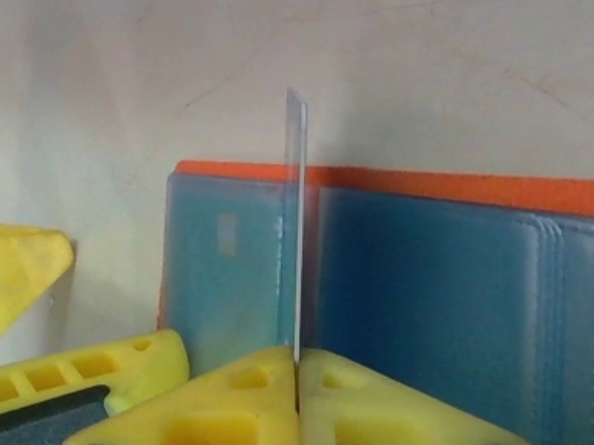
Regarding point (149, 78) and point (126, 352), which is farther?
point (149, 78)

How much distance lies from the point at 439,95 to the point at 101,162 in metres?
0.151

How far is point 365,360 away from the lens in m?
0.125

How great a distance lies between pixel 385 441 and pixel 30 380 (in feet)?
0.327

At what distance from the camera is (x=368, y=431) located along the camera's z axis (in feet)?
0.246

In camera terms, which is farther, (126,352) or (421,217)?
(126,352)

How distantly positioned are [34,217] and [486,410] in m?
0.236

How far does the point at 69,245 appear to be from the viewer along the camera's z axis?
0.246m

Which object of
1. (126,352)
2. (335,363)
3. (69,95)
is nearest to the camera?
(335,363)

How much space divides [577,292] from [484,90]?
43 mm

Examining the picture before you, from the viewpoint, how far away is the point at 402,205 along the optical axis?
4.62 inches

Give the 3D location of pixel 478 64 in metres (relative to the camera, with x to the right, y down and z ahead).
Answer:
(0.035, -0.031, 0.115)

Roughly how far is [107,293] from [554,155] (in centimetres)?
17.2

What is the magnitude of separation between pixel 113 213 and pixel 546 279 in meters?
0.167

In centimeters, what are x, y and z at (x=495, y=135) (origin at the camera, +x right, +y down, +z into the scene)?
(3.7, -1.6, 11.3)

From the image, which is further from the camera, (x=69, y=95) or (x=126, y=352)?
(x=69, y=95)

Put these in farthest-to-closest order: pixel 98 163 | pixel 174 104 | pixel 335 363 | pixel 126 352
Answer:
pixel 98 163
pixel 174 104
pixel 126 352
pixel 335 363

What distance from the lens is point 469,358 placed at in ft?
0.348

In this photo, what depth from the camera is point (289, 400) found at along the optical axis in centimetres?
7.7

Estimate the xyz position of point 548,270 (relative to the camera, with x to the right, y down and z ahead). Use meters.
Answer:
(0.038, 0.007, 0.095)

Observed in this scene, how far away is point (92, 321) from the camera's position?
0.779 feet

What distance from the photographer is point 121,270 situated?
0.720 ft

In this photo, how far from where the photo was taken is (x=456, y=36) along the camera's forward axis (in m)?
0.118
